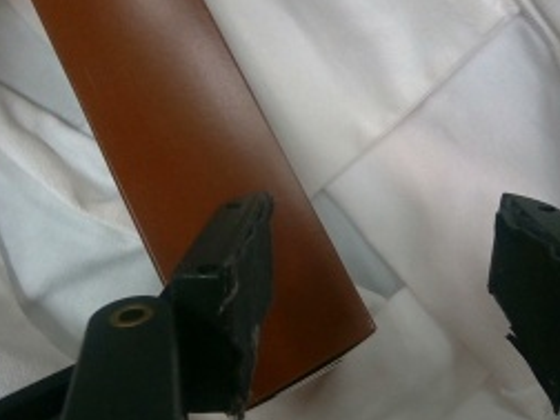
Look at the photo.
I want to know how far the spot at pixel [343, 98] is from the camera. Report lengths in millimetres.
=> Looks like 220 millimetres.
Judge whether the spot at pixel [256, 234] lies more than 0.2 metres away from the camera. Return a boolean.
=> false
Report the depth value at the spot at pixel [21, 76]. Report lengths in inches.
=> Its depth is about 8.2 inches.
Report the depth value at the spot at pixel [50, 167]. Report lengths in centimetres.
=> 19.6 centimetres, roughly.
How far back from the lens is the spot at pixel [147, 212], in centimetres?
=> Roughly 14.9 centimetres from the viewpoint.
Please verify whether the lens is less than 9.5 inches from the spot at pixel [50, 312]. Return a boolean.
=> true
